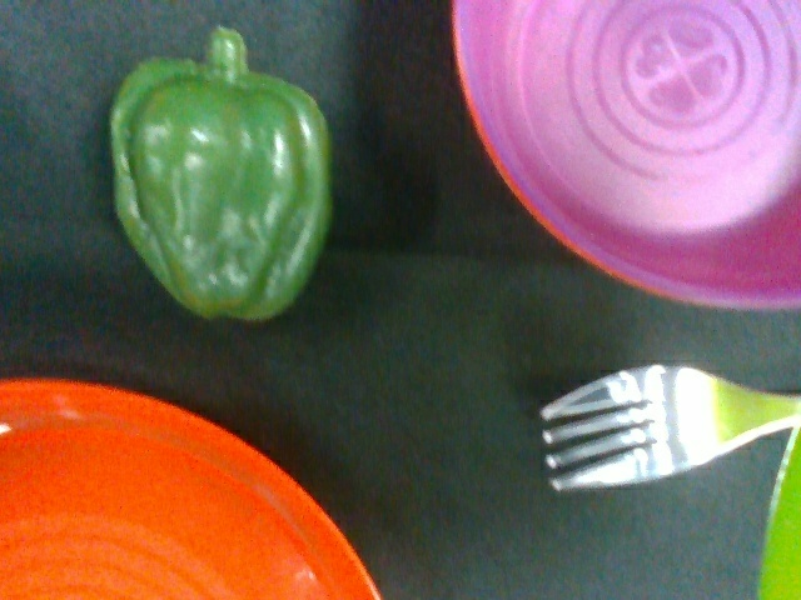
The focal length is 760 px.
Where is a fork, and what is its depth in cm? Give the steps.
Pixel: (651, 428)
Edges: (660, 365), (681, 473)
Size in the image = √((681 - 660)² + (473 - 365)²) = 110 px
True size ≈ 2.9 cm
Distance from the camera = focal length · true size / size in the image = 760 · 2.9 / 110 = 20.0 cm
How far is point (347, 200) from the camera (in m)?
0.205
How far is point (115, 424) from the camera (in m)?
0.199
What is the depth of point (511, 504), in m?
0.204
